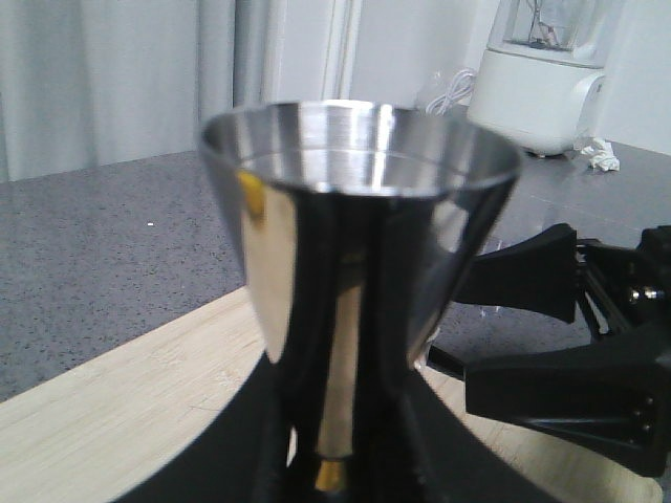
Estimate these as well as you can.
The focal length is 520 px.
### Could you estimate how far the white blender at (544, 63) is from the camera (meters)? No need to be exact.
0.86 m

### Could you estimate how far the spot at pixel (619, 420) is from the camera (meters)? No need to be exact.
0.19 m

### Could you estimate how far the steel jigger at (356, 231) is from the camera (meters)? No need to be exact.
0.06 m

